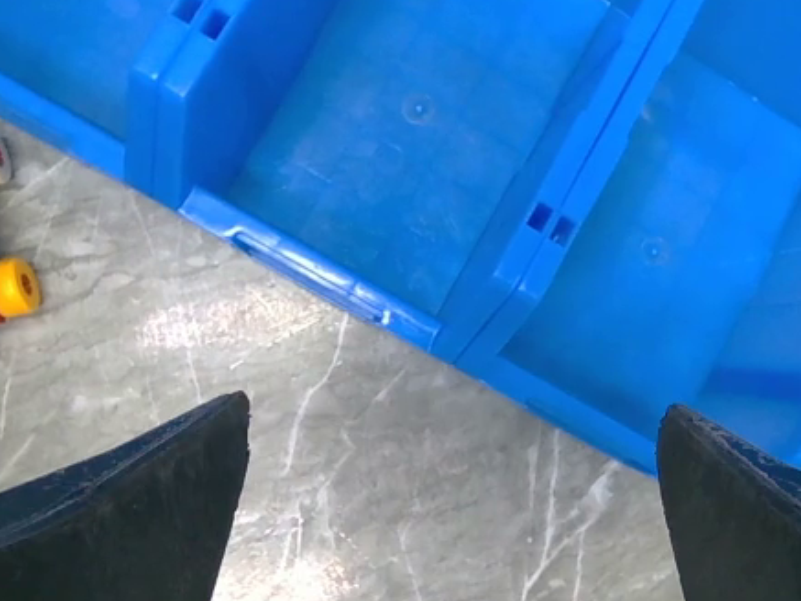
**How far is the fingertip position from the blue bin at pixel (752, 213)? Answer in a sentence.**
The distance separating the blue bin at pixel (752, 213) from the fingertips is 0.321 m.

